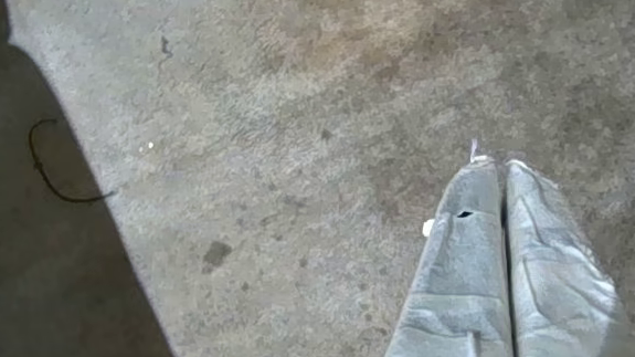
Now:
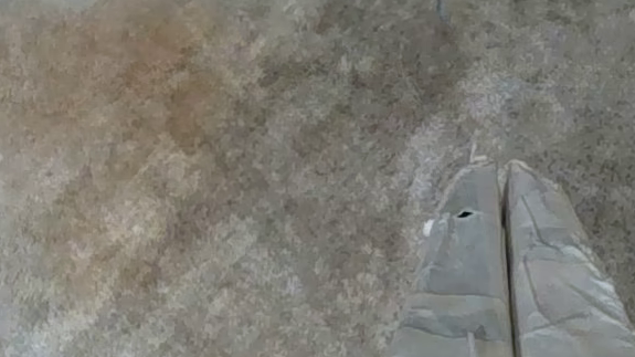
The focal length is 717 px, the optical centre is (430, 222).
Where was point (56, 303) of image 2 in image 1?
[291, 61]
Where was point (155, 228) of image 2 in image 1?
[408, 29]
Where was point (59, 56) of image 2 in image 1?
out of view
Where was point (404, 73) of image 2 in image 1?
out of view
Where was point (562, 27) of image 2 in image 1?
out of view
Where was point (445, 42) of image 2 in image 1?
out of view
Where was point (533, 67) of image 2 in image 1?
out of view
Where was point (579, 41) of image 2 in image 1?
out of view
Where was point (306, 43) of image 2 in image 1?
out of view
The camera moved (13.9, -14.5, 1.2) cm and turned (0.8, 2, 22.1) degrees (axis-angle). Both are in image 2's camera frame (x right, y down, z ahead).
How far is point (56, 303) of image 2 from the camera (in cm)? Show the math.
In image 1: (291, 61)
Lens distortion: small
Without the rotation = (291, 61) rotated by (-0.8, -2, -22.1) degrees = (217, 139)
Disparity in y = 139 - 303 = -164 px
Pixels from centre = 139 - 222 = -83 px
Depth = (focal length * move down - pixels from centre * move ahead) / disparity = (717 * (-14.5) - (-83) * 1.2) / (-164) = (-10396.5 - (-99.6)) / (-164) = -10296.9 / (-164) = 62.8 cm
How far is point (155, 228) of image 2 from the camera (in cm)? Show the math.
In image 1: (408, 29)
Lens distortion: small
Without the rotation = (408, 29) rotated by (-0.8, -2, -22.1) degrees = (314, 66)
Disparity in y = 66 - 228 = -162 px
Pixels from centre = 66 - 222 = -156 px
Depth = (focal length * move down - pixels from centre * move ahead) / disparity = (717 * (-14.5) - (-156) * 1.2) / (-162) = (-10396.5 - (-187.2)) / (-162) = -10209.3 / (-162) = 63.0 cm
